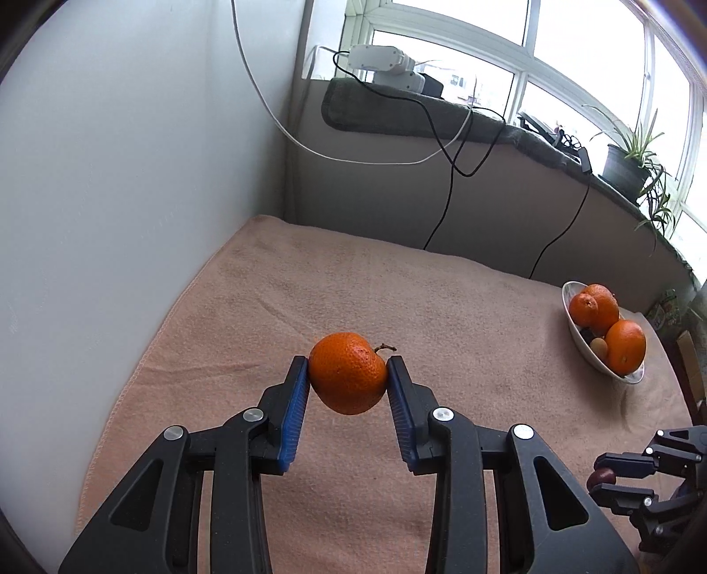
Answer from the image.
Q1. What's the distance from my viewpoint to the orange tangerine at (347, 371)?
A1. Roughly 10.3 cm.

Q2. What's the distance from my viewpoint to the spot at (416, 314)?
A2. Roughly 24.3 cm.

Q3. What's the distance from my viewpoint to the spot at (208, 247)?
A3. Roughly 24.0 cm.

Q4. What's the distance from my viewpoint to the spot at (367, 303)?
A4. Roughly 24.3 cm.

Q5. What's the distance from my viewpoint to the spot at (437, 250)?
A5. Roughly 47.0 cm.

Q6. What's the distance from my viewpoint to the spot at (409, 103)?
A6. Roughly 32.5 cm.

